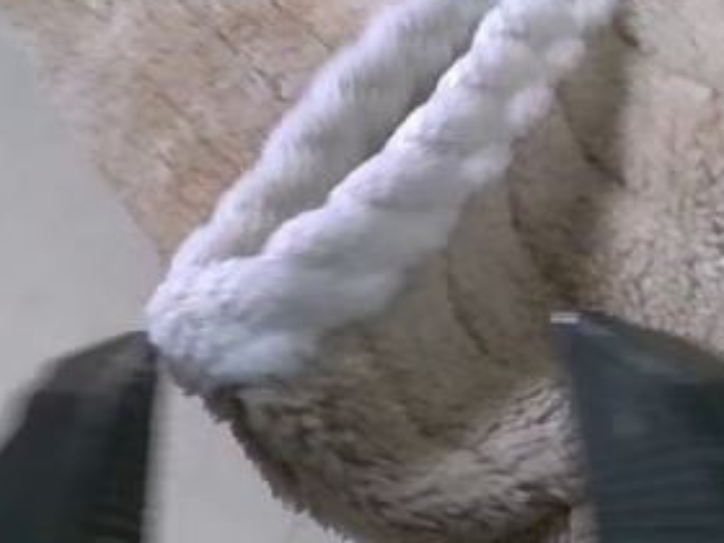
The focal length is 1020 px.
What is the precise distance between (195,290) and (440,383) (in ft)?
0.09

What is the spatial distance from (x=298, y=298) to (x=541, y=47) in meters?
0.04

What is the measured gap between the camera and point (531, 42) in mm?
109

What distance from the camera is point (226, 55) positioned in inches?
5.59

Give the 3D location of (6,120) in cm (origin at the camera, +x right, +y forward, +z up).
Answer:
(-6.7, 18.8, 2.8)

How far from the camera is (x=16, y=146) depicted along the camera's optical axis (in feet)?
0.60

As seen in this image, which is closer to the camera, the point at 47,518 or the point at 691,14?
the point at 47,518

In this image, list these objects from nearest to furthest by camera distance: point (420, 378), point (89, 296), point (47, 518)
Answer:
point (47, 518) → point (420, 378) → point (89, 296)

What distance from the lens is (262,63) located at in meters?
0.14

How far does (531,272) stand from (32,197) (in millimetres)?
102

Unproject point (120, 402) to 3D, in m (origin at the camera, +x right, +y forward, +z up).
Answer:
(-0.020, 0.083, -0.011)

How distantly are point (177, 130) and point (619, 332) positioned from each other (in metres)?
0.07

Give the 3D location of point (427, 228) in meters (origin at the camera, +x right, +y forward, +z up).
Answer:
(0.006, 0.101, 0.004)

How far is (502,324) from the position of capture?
4.14 inches

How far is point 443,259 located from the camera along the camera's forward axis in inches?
4.05

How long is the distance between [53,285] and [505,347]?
89 mm

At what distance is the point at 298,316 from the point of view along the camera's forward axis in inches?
3.73

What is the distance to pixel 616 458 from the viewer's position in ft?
0.28

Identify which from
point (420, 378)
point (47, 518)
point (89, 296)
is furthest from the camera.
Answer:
point (89, 296)

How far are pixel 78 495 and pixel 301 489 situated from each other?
0.108 feet

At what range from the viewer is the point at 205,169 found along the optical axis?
0.450 ft
